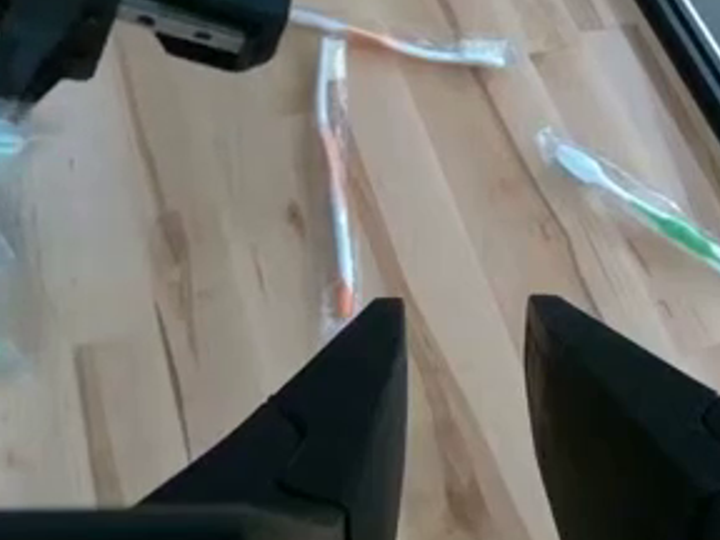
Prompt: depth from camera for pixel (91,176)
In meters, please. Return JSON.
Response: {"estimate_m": 0.463}

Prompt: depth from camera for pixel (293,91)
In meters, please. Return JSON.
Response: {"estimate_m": 0.498}

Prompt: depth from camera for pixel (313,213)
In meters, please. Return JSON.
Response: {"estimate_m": 0.464}

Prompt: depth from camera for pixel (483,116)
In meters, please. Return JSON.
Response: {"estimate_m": 0.502}

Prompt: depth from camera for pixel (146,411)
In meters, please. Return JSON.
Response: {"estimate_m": 0.412}

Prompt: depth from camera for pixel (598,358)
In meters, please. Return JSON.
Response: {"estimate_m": 0.088}

